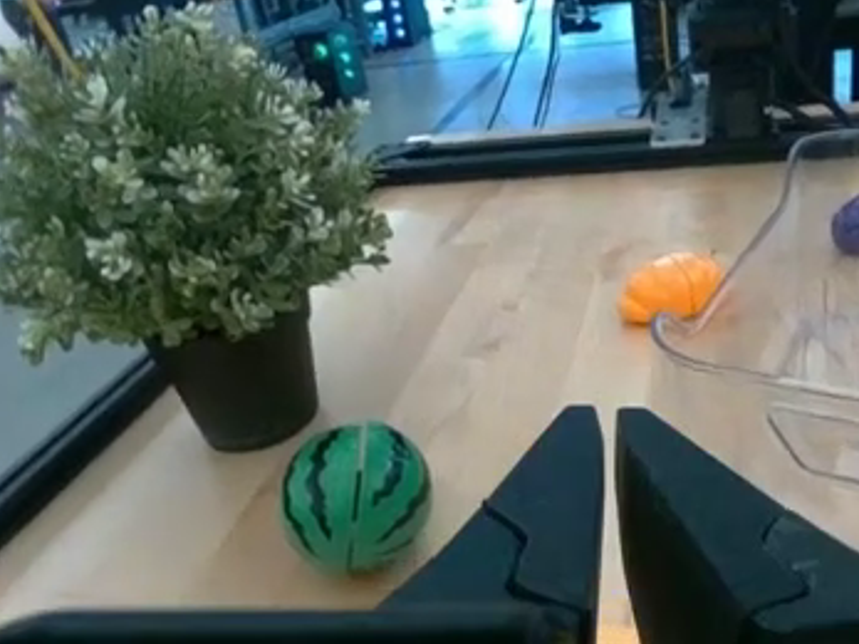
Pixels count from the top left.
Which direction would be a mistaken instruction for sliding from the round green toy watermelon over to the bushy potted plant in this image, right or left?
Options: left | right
right
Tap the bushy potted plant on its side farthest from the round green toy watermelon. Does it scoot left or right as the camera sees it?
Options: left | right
right
